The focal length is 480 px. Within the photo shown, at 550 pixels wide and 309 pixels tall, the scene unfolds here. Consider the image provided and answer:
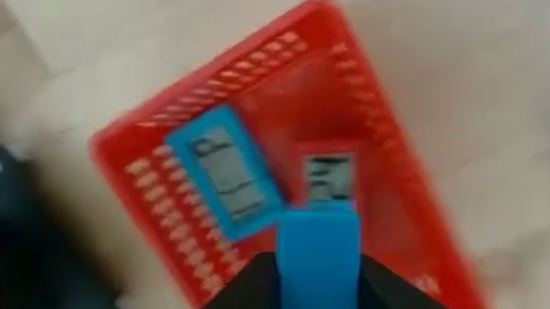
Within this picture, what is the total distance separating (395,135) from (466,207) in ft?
0.282

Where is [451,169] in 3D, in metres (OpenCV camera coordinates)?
(0.086, 0.008, 0.234)

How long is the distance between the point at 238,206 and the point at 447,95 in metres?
0.112

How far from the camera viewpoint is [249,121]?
0.237 metres

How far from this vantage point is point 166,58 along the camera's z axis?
24.0cm

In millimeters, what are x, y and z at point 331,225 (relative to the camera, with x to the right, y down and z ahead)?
(11, 14, 93)

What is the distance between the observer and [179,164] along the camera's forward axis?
23.3cm

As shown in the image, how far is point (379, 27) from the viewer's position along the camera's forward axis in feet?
0.735

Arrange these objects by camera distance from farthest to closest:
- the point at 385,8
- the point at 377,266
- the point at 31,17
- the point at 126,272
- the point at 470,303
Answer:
the point at 126,272, the point at 31,17, the point at 385,8, the point at 470,303, the point at 377,266

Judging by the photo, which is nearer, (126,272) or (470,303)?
(470,303)

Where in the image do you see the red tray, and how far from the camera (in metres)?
(292,187), 0.242 metres

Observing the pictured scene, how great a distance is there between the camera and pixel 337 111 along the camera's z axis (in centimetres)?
23.2

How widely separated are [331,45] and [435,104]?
58 millimetres

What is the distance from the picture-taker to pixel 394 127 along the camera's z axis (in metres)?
0.176

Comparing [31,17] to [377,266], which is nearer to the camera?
[377,266]

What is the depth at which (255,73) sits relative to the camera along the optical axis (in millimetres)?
213

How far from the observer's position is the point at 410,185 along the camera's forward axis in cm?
20.1

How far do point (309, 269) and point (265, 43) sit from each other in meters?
0.110
